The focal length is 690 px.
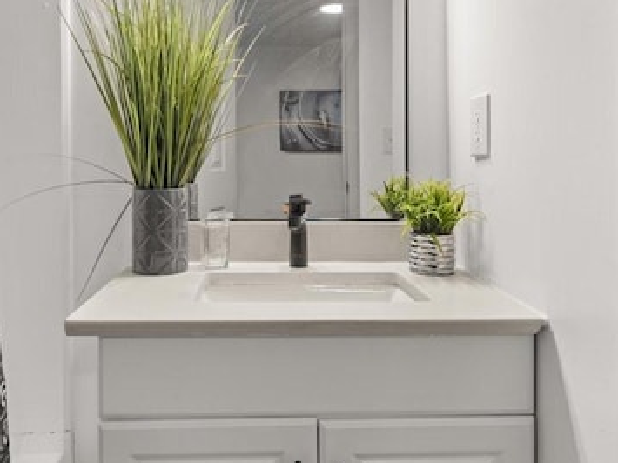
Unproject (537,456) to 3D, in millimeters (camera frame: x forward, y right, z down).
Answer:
(1180, 369, 364)

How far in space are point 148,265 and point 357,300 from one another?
46 centimetres

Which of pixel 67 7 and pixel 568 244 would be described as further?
pixel 67 7

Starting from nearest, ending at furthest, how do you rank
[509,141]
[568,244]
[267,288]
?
[568,244] → [509,141] → [267,288]

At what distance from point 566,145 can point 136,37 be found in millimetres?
880

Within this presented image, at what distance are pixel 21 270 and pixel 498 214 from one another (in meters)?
1.08

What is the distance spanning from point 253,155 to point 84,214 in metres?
0.44

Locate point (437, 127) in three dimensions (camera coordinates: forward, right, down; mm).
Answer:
(1731, 321, -262)

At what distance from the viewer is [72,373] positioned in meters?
1.66

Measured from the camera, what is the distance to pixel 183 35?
56.3 inches

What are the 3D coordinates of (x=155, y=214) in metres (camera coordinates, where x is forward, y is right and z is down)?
(1.47, -0.33, -0.04)

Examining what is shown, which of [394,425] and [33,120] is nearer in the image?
[394,425]

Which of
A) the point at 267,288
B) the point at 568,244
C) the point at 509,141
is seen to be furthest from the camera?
the point at 267,288

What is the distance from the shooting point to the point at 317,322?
43.3 inches

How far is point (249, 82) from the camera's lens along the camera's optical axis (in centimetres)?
167

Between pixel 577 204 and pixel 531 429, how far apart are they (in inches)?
15.4

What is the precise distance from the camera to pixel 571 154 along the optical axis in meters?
1.02

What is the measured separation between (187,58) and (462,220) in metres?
0.71

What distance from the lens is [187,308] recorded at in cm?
118

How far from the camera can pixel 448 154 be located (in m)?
1.74

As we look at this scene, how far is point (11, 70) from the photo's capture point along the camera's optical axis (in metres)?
1.53

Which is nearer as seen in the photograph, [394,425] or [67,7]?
[394,425]

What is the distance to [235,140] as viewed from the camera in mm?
1689
